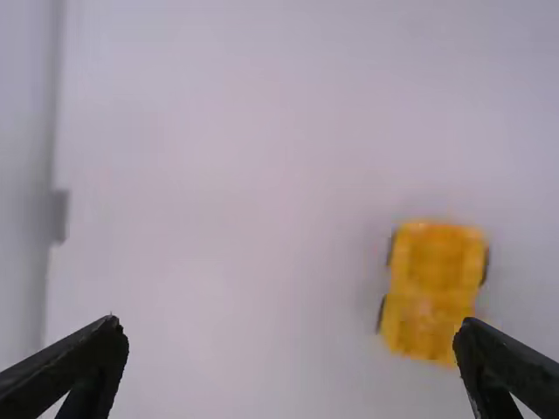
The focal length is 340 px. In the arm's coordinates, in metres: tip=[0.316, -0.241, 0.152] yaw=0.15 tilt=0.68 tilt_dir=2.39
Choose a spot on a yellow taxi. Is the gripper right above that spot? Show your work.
Yellow taxi: pixel (433, 288)
Spot straight below the gripper: (390, 275)
Offset right in the image ≈ 0.027 m
Offset up in the image ≈ -0.007 m
Image right, in the arm's axes = (cos(yaw), sin(yaw)) = (cos(0.15), sin(0.15)) = (0.989, 0.149)
Image up, in the arm's axes = (-sin(yaw), cos(yaw)) = (-0.149, 0.989)
Move = offset right * image right + offset up * image up = 0.027 * (0.989, 0.149) + (-0.007) * (-0.149, 0.989) = (0.028, -0.003) m
Target = tip + move = (0.316, -0.241) + (0.028, -0.003) = (0.344, -0.244) m
Distance to move = sqrt(0.028^2 + (-0.003)^2) = 0.028 m
Lined up (within 0.02 m)? 0.028 >= 0.02, so no
